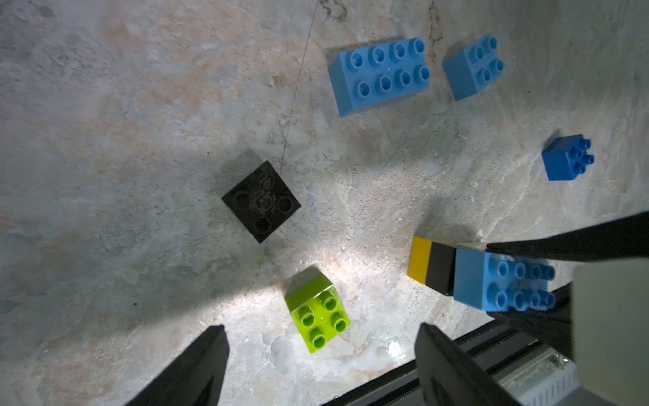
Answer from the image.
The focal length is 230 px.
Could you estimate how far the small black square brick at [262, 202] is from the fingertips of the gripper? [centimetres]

6.9 cm

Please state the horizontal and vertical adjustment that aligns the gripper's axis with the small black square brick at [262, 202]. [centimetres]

left: 3.2 cm / up: 3.3 cm

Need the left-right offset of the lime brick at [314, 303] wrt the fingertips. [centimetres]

left: 0.4 cm

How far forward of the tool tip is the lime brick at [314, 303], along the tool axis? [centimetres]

4.0 cm

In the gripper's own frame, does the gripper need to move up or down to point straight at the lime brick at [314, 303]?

down

